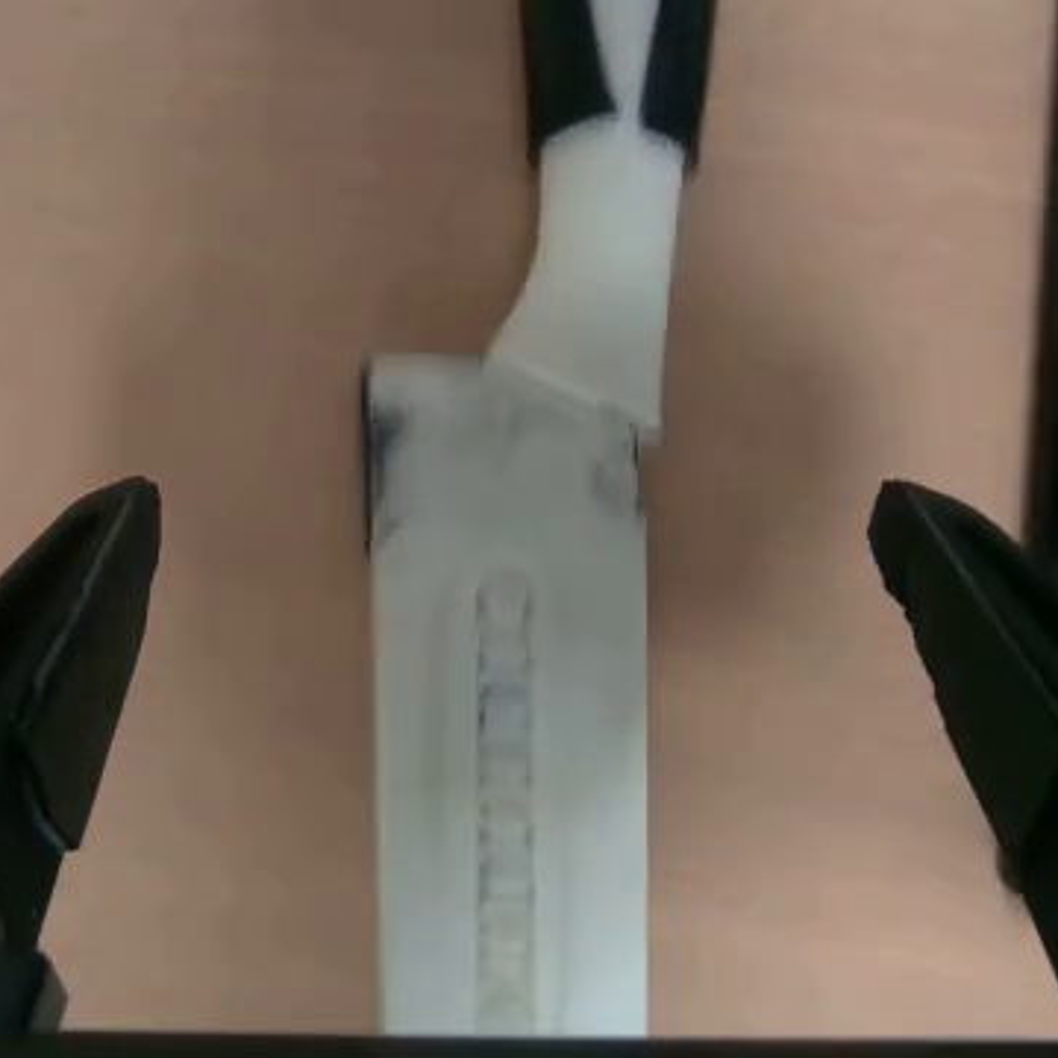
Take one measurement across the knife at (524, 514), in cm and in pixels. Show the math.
Actual size ≈ 4.6 cm
Edges: (366, 504), (644, 523)
Apparent size = √((644 − 366)² + (523 − 504)²) = 279 px
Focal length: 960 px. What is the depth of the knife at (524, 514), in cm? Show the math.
Depth = focal length × actual size / apparent size = 960 × 4.6 / 279 = 15.8 cm
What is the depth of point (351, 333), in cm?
17.4
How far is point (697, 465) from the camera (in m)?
0.170
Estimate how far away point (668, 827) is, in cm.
16.3
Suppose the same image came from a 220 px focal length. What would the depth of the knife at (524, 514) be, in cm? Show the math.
Depth = focal length × actual size / apparent size = 220 × 4.6 / 279 = 3.6 cm
